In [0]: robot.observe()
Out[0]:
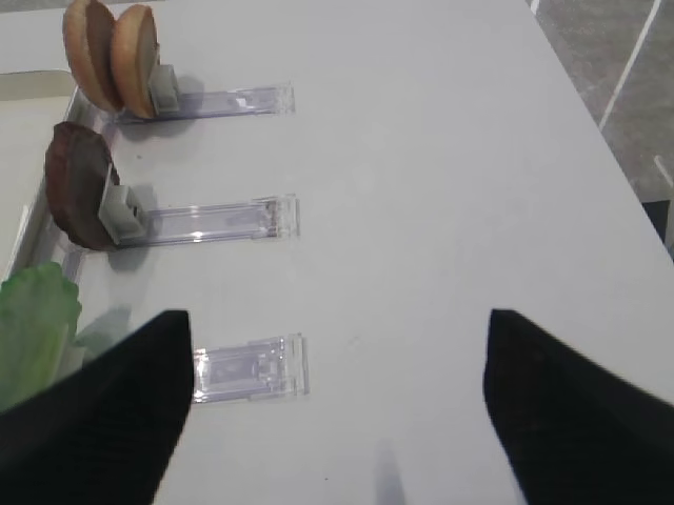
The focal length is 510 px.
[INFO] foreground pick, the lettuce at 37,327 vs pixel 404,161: lettuce at 37,327
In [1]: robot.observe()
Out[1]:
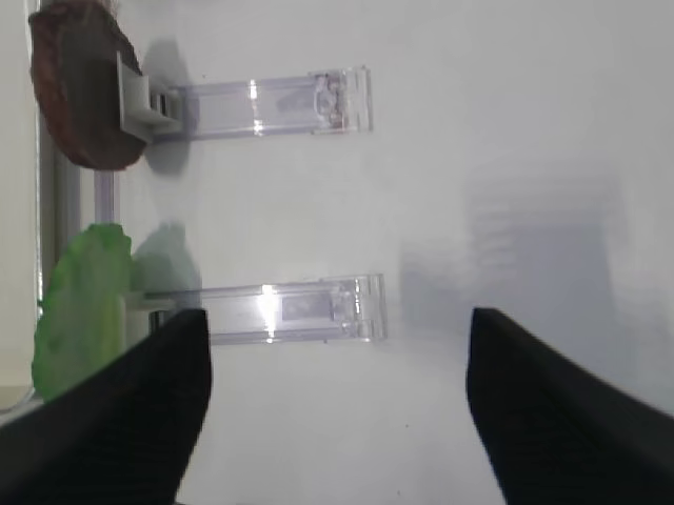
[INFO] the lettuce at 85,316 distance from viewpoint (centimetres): 25
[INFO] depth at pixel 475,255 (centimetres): 30
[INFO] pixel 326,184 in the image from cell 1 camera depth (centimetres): 31
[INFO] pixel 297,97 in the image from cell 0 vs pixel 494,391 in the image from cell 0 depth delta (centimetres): 39
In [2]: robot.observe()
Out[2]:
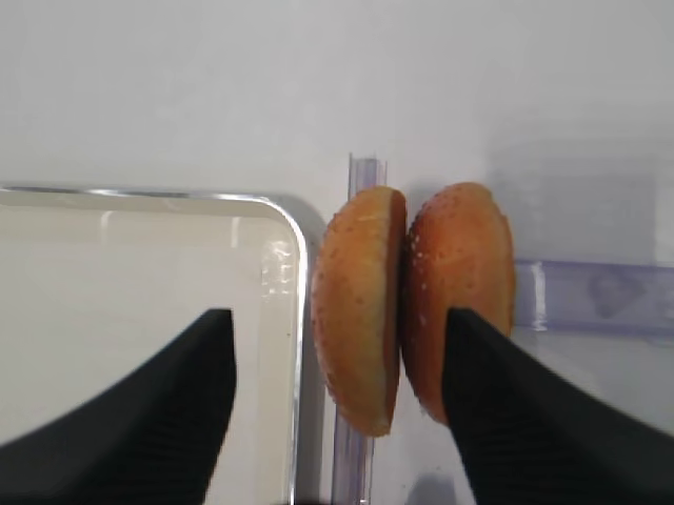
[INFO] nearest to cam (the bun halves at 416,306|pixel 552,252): bun halves at 416,306
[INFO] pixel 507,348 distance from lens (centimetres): 10
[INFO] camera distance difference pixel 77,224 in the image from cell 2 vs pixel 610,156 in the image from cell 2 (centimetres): 5
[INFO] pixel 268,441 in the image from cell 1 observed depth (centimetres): 31
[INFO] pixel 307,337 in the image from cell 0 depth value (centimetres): 35
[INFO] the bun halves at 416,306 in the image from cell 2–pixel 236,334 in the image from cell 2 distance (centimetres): 9
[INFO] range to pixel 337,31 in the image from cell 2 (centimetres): 27
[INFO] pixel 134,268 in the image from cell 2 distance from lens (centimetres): 29
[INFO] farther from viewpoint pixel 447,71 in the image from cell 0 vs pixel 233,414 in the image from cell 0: pixel 447,71 in the image from cell 0
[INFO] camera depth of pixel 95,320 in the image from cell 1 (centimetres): 25
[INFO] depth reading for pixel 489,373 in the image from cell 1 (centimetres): 11
